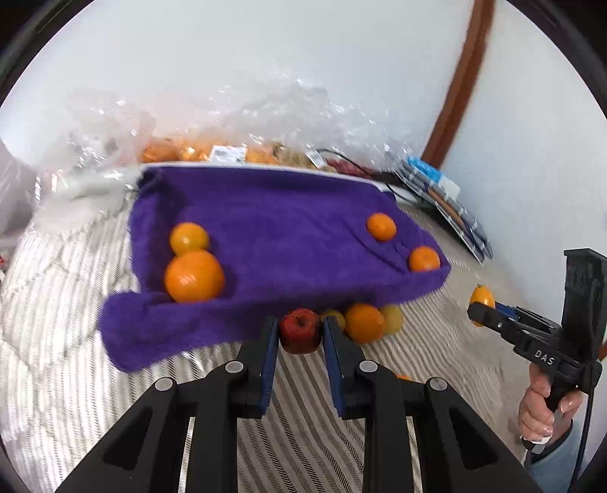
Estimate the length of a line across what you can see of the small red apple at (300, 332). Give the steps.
Real size ≈ 2.4 cm
Edge pixels: (300, 308), (300, 354)
Size in pixels = 354 − 308 = 46 px
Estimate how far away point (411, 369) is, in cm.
17.8
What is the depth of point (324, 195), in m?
0.343
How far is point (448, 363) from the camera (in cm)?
19.0
